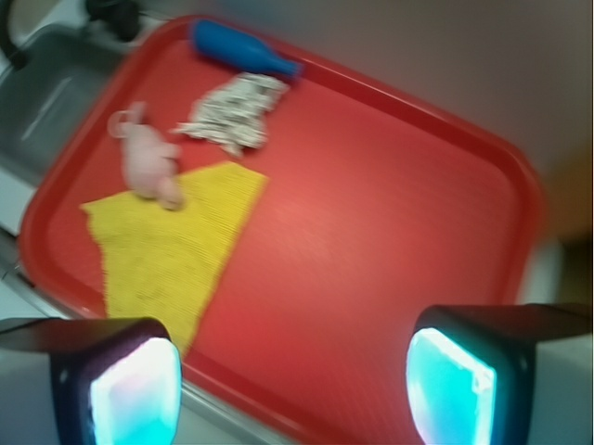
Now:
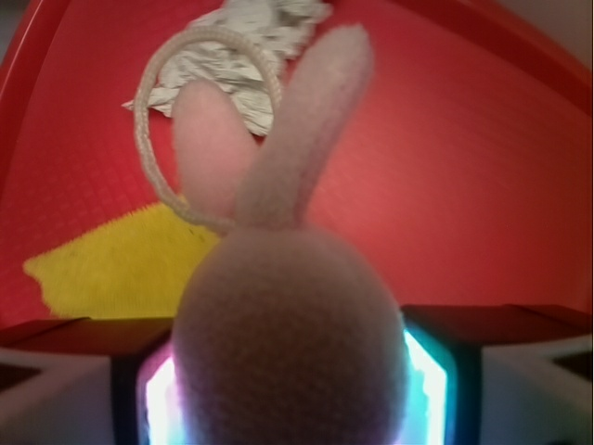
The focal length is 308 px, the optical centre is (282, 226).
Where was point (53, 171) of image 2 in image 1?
[118, 153]
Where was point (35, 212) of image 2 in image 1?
[100, 175]
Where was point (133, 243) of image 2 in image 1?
[155, 198]
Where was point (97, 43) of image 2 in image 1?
[161, 91]
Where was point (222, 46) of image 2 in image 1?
[227, 98]
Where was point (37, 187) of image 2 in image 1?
[106, 161]
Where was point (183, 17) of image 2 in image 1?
[210, 85]
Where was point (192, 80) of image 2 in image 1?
[209, 112]
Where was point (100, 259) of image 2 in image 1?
[132, 205]
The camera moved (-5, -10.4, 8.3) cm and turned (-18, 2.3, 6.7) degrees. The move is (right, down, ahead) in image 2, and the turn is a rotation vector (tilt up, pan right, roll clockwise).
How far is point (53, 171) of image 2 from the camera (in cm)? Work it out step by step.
Same point in image 1: (118, 153)
Lens distortion: too large to triangulate
Depth: about 16.6 cm
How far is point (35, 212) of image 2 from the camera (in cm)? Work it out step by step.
Same point in image 1: (100, 175)
Lens distortion: too large to triangulate
Depth: about 16.8 cm
